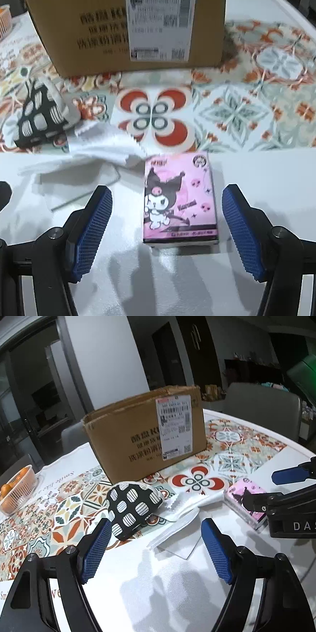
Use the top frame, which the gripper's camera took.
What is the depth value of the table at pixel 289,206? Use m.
0.166 metres.
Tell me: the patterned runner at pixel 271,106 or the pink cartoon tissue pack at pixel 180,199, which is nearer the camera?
The pink cartoon tissue pack, it seems.
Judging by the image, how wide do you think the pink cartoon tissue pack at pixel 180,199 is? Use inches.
Approximately 2.0 inches.
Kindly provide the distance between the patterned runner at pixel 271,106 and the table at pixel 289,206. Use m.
That's roughly 0.119 metres.
